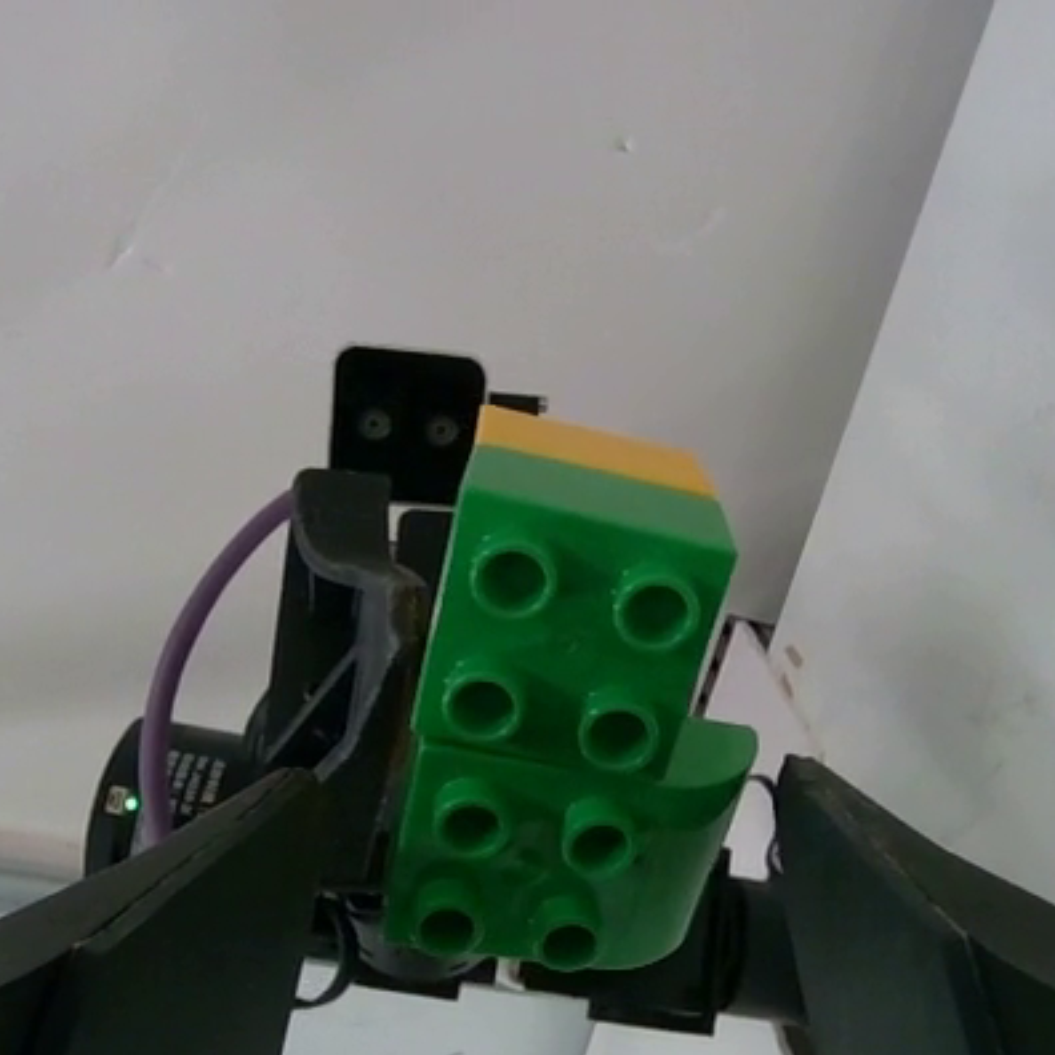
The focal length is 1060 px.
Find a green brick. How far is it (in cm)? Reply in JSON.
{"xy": [566, 867], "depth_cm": 13.0}
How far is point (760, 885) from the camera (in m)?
0.47
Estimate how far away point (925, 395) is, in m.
0.54
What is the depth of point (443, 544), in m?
0.26
